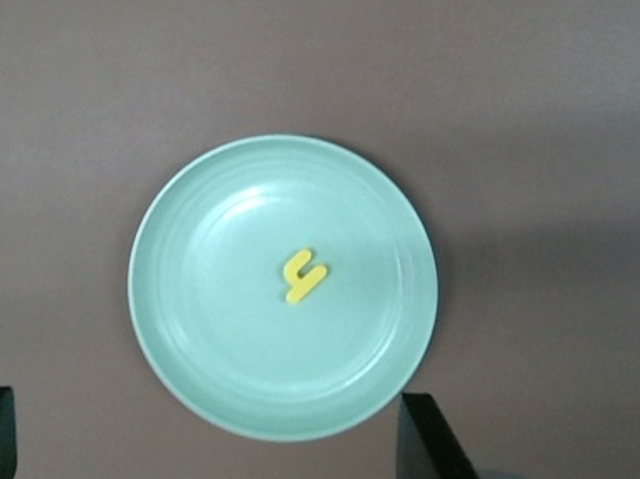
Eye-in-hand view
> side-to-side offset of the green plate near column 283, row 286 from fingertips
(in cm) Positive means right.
3.3
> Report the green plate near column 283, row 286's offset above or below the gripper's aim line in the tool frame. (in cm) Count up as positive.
-3.4
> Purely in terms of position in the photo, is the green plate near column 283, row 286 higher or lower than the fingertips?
higher
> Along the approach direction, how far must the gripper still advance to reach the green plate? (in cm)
27.0
